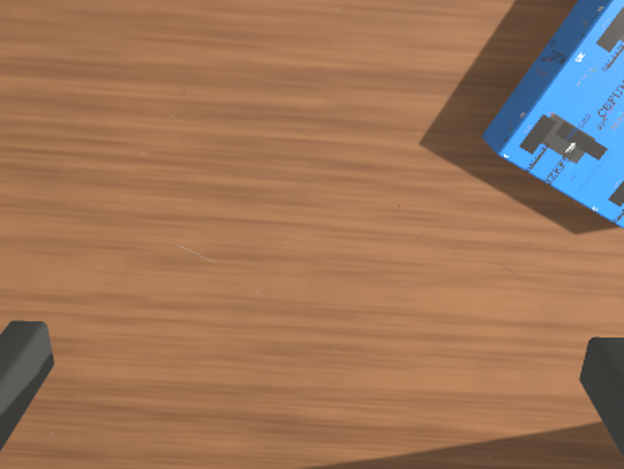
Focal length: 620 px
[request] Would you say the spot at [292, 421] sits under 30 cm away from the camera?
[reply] no
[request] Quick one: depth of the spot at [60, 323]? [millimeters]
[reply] ~356 mm
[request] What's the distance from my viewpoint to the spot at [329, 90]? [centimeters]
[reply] ~29.9 cm
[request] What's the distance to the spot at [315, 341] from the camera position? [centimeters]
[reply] ~36.4 cm
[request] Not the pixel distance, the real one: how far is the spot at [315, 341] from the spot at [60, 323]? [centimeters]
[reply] ~14.6 cm
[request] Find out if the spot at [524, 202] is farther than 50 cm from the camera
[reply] no
